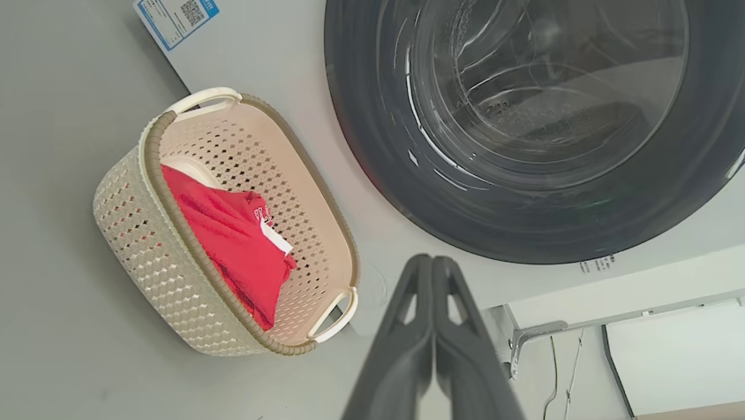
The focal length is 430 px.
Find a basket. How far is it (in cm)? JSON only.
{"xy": [171, 272], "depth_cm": 39.3}
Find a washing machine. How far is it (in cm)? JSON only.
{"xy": [595, 75], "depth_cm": 49.1}
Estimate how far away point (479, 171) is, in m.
0.55
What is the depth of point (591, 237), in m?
0.52
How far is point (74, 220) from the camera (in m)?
0.40
